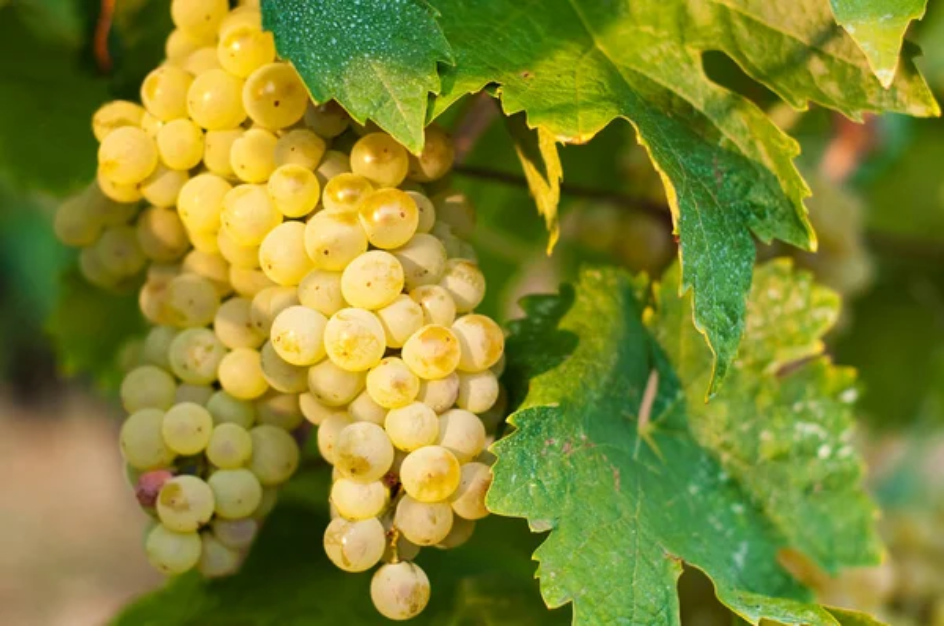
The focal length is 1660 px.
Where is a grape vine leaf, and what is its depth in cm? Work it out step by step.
Location: (680, 450)
Opposite edges: (513, 390), (872, 516)
Span in the image = √((872 − 513)² + (516 − 390)²) = 380 px
Actual span ≈ 9.5 cm
Depth = focal length × actual span ÷ span in the image = 1660 × 9.5 ÷ 380 = 41.5 cm
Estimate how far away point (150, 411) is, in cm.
38.6
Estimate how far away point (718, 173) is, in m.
0.376
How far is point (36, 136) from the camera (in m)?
0.511
